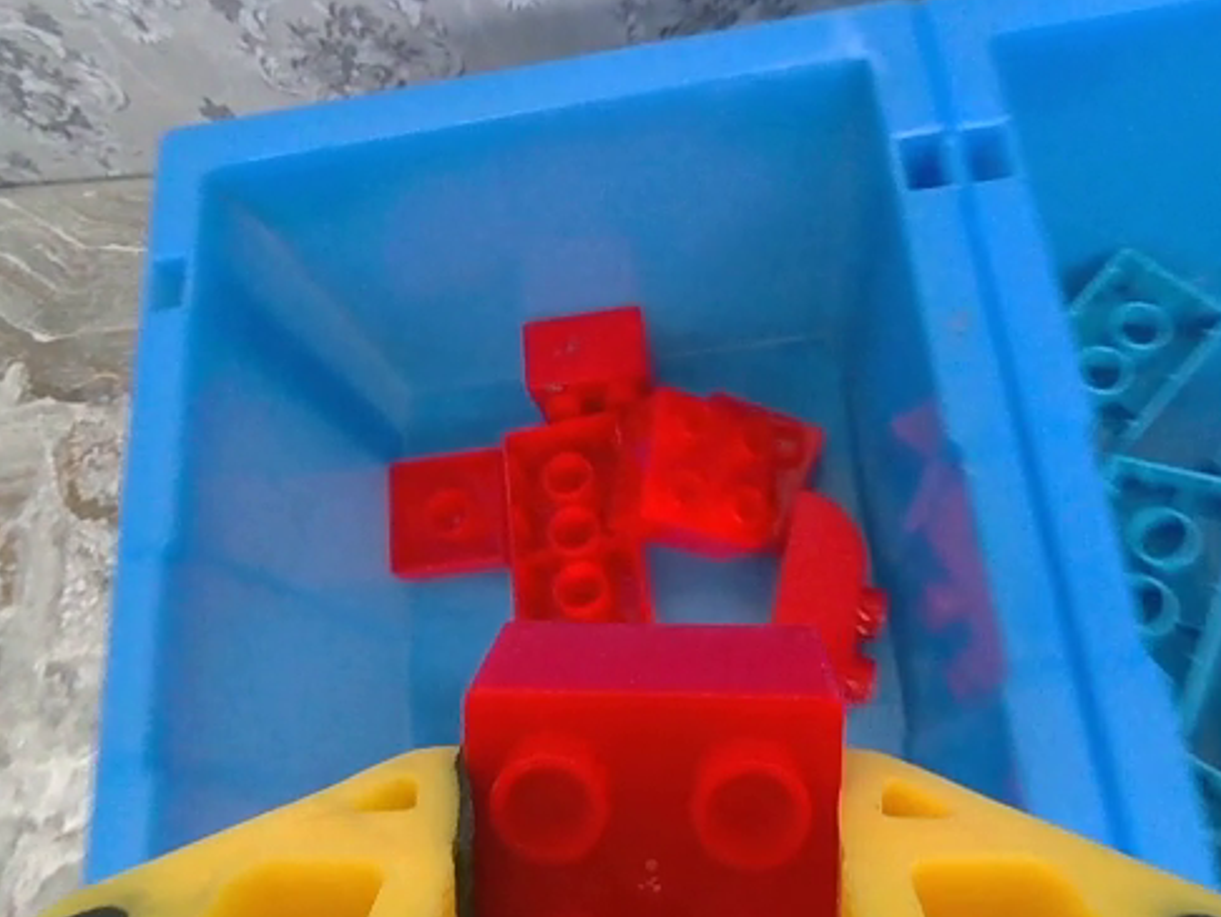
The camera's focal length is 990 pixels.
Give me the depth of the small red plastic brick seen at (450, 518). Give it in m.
0.268 m.
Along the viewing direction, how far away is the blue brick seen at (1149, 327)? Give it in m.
0.247 m.
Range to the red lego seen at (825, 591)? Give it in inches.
8.9 in.
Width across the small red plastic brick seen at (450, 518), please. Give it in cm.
3.2 cm.
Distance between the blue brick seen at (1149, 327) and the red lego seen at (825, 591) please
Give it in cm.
10.9 cm.
